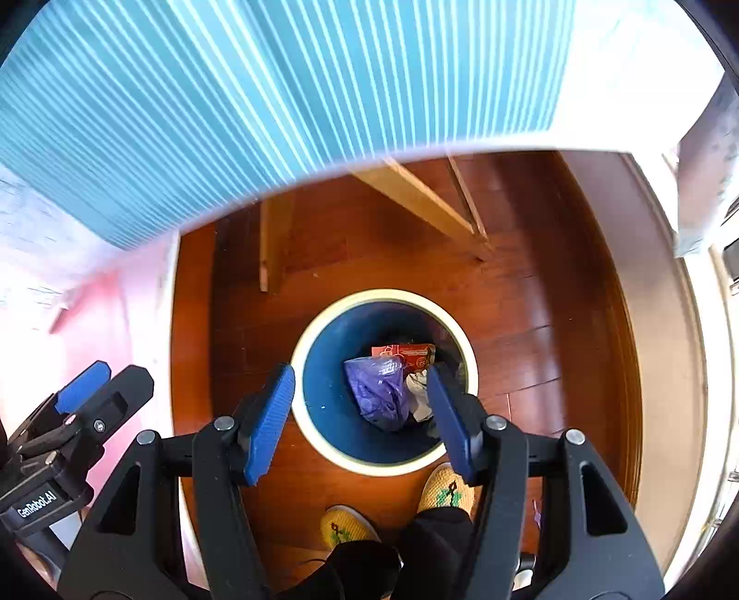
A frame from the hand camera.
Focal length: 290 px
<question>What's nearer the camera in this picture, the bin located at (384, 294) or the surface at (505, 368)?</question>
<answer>The bin located at (384, 294) is the nearer one.</answer>
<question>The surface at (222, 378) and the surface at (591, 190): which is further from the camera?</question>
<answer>Looks like the surface at (222, 378).</answer>
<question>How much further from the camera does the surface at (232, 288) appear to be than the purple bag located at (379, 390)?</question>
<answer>I'd say 23.4 cm.</answer>
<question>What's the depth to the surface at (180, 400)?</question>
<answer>Close to 40.7 cm.</answer>
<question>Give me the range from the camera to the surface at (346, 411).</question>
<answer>48.8 cm.</answer>
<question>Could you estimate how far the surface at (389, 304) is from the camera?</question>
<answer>That's 40.9 cm.</answer>
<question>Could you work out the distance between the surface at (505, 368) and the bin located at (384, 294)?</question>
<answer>About 36.8 cm.</answer>
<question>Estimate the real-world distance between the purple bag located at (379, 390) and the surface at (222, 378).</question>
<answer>Looks like 43.0 cm.</answer>
